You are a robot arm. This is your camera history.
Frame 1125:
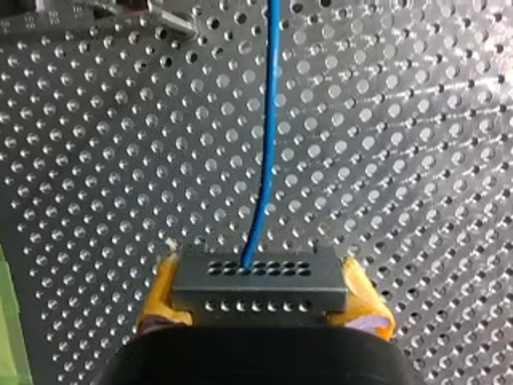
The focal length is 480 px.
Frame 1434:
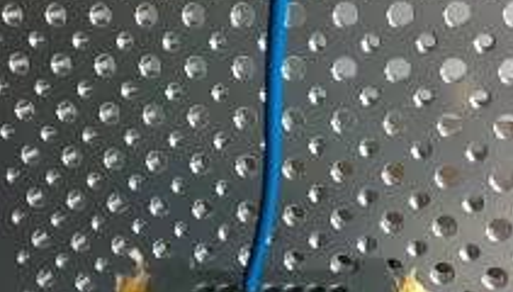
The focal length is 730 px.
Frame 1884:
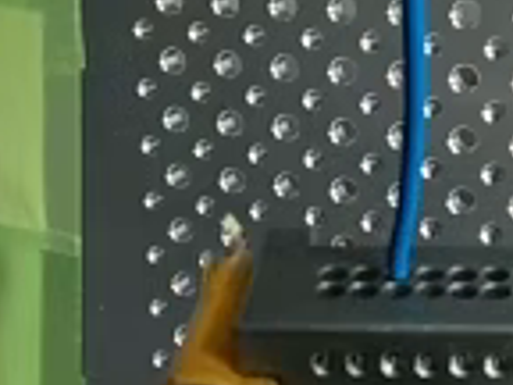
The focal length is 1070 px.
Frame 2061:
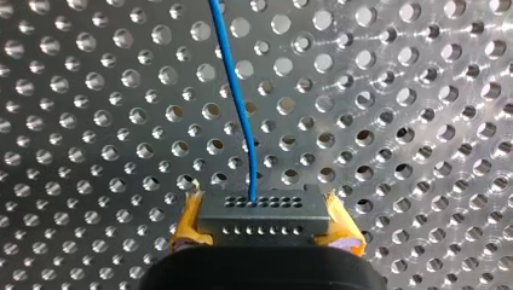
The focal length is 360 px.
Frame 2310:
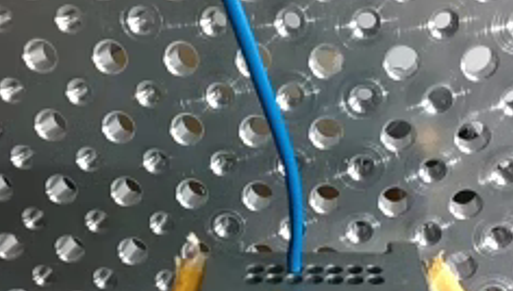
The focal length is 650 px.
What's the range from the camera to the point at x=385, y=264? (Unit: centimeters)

12.3 cm

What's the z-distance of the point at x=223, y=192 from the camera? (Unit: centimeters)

19.4 cm

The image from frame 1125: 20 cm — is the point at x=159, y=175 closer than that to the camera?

nope

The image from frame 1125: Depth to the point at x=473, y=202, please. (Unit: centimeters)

35.6 cm

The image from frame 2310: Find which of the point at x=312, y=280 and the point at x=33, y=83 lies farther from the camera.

the point at x=33, y=83

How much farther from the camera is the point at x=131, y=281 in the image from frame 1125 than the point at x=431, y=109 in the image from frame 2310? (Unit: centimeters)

22.7 cm

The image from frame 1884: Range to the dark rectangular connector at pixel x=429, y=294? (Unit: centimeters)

11.5 cm

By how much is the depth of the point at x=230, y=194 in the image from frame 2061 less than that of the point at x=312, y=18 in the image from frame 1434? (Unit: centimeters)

15.4 cm

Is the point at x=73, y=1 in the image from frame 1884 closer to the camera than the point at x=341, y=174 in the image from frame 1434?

nope

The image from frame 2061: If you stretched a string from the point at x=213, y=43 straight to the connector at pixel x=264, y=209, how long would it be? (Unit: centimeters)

10.2 cm

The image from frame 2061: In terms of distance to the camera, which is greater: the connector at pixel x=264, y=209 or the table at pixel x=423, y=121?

the table

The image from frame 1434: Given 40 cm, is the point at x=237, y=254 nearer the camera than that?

yep

